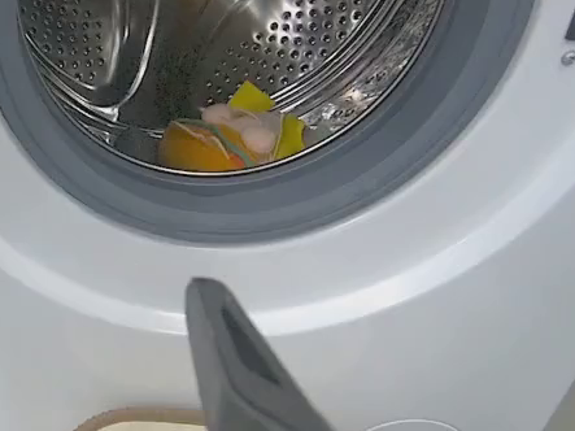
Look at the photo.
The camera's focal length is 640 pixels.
lens-to-spot at (345, 4) distance:
78 centimeters
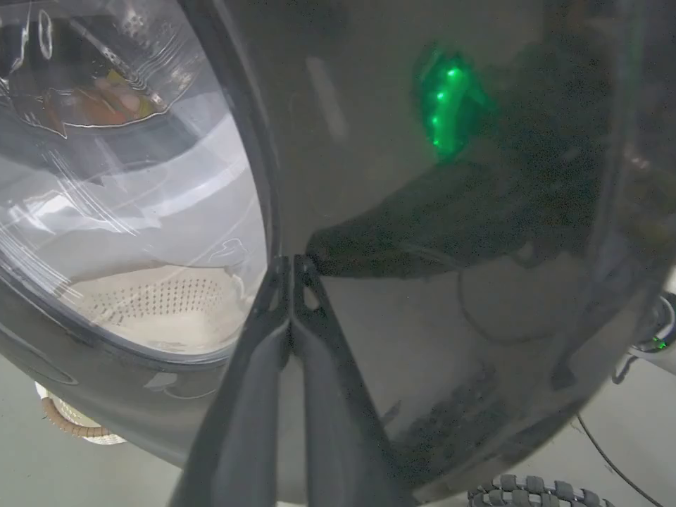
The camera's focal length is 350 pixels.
lens-to-spot at (14, 438) distance:
42 centimeters
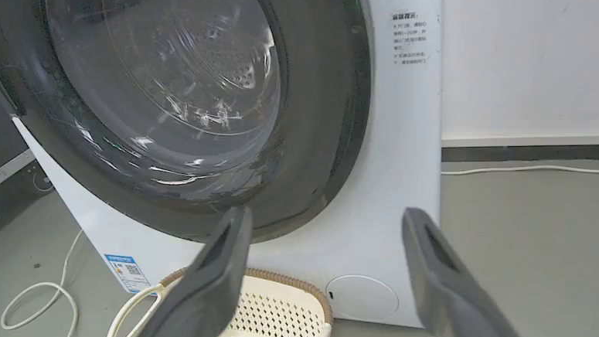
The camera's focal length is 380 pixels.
lens-to-spot at (196, 15) distance:
45 centimeters
